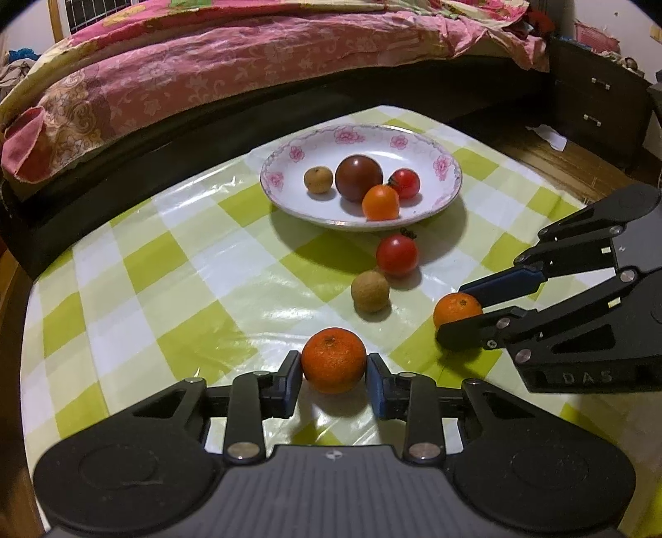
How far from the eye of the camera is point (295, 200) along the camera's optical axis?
263 millimetres

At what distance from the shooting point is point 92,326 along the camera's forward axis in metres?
0.193

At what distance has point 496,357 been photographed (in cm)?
17.1

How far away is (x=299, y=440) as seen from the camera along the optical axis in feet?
0.483

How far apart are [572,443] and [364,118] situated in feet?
1.409

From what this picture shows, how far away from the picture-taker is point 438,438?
0.062 meters

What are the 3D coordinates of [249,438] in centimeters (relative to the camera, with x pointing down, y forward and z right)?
(3.5, 6.4, -1.9)

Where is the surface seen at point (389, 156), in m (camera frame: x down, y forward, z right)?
(-0.139, 0.305, 0.060)

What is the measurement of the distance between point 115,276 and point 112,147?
158 millimetres

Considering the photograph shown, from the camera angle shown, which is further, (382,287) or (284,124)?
(284,124)

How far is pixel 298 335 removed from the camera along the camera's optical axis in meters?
0.191

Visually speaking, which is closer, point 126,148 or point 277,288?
point 277,288

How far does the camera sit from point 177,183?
30.0 centimetres

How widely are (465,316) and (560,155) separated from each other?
48.31 inches

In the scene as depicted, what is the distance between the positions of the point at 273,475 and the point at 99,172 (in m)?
0.364

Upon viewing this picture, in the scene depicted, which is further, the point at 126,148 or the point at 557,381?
the point at 126,148

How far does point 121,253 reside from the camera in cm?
24.6

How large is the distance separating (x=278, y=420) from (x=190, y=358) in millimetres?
72

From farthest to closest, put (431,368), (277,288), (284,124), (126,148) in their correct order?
(284,124) > (126,148) > (277,288) > (431,368)

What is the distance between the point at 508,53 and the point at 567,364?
40.55 inches

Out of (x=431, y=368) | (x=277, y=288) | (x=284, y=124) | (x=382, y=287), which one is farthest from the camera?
(x=284, y=124)

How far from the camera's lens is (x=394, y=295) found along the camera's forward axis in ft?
0.681

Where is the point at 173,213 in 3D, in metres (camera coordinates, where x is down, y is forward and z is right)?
(-0.074, 0.276, -0.162)
